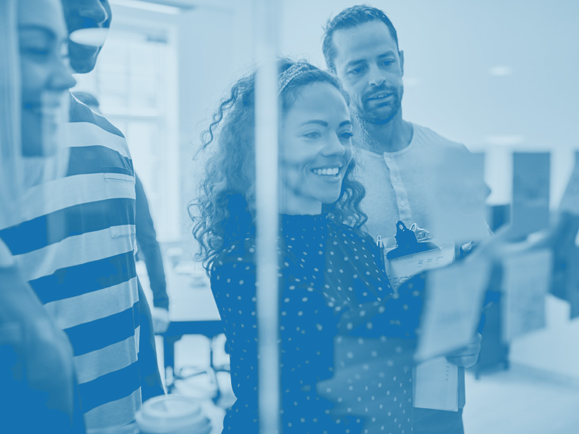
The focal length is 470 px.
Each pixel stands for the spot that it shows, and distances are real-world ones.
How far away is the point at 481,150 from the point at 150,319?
0.63 meters

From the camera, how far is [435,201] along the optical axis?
81cm

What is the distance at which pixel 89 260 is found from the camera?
2.13ft

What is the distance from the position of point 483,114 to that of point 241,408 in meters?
0.67

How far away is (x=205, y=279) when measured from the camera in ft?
2.79

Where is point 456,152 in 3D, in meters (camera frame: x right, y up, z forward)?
(0.30, 0.11, 0.83)

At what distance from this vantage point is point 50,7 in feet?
2.03

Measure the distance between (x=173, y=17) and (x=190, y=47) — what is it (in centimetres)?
8

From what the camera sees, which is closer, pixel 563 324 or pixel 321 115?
pixel 321 115

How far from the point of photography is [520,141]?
86 cm

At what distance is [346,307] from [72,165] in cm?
44

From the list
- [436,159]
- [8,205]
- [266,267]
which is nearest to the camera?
[8,205]

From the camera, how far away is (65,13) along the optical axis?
63 centimetres

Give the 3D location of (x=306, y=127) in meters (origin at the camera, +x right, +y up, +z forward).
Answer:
(0.03, 0.14, 0.76)

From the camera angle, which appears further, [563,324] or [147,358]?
[563,324]

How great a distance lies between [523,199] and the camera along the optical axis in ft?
2.78

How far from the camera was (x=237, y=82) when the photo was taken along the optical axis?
0.80m

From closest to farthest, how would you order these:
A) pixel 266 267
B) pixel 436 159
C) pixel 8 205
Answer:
1. pixel 8 205
2. pixel 266 267
3. pixel 436 159

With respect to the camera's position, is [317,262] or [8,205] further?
[317,262]

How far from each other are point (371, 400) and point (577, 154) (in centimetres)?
61

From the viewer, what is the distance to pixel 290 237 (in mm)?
766

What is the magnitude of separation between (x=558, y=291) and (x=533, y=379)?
23cm

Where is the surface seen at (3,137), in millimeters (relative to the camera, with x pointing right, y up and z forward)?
(-367, 102, 597)
